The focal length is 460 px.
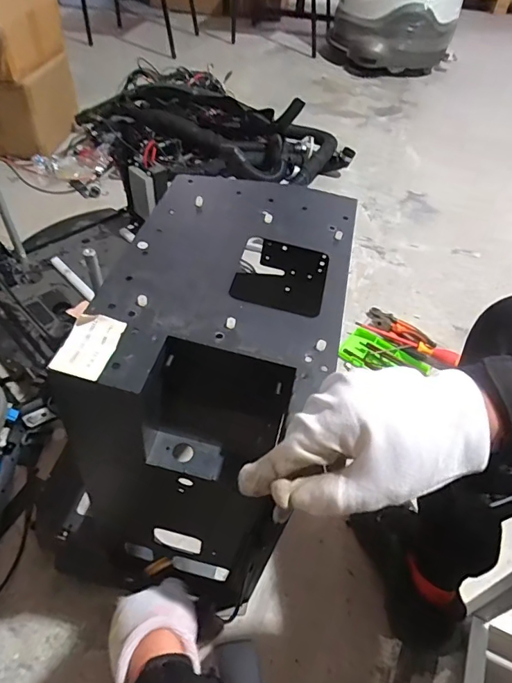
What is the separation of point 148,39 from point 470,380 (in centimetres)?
261.5

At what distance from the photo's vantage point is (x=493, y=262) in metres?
1.333

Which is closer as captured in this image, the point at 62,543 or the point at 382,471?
the point at 382,471

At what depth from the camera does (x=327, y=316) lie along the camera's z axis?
1.430 feet

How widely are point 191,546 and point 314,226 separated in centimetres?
41.9

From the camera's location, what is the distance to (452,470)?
0.861 ft

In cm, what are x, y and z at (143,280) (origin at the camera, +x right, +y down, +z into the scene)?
(-10.6, -5.8, 43.8)

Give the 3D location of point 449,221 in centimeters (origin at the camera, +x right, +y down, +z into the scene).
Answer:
(58.5, -36.2, 140.5)

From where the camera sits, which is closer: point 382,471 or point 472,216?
point 382,471

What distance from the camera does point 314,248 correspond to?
0.507 metres

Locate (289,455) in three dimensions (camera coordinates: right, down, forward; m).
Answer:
(0.020, 0.067, 0.275)

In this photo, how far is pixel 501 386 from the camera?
273mm

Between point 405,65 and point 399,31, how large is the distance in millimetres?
145

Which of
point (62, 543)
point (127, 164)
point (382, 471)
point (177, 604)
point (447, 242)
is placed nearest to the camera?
point (382, 471)

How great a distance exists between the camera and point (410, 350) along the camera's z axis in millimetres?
1055

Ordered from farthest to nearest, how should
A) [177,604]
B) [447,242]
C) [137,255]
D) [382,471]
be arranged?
[447,242] > [137,255] > [177,604] > [382,471]

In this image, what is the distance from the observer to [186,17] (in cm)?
232.8

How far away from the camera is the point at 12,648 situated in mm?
656

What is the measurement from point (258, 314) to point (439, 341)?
804 millimetres

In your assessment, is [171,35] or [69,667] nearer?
[69,667]

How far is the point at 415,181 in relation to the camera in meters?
1.585

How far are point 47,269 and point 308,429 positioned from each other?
0.949m

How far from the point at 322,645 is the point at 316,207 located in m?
0.621
